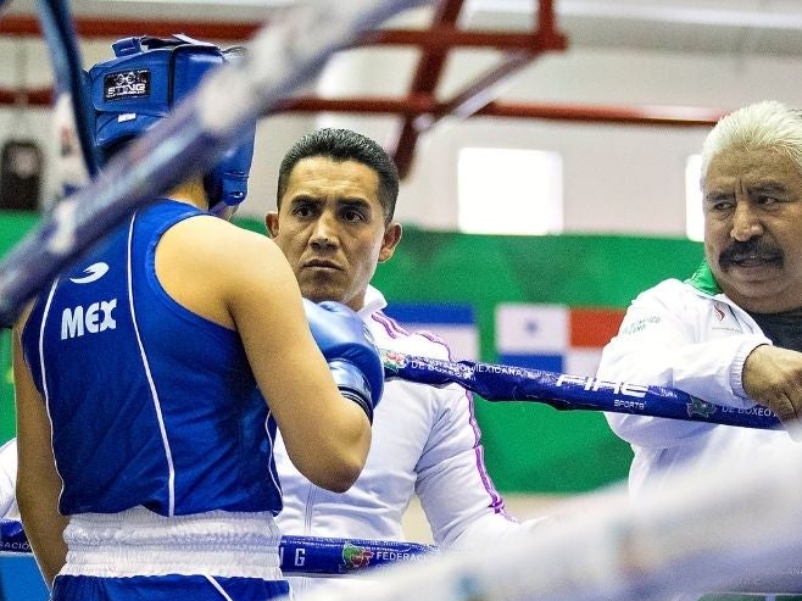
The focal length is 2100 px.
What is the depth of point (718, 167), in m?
3.34
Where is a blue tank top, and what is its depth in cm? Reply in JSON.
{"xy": [146, 388], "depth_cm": 256.8}
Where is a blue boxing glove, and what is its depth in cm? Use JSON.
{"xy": [347, 352], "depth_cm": 266.6}
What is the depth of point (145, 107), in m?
2.65
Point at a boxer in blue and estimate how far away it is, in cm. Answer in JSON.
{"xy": [176, 394], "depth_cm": 257.3}
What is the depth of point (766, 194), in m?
3.29
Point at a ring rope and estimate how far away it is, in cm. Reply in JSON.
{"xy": [787, 579], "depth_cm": 316.0}
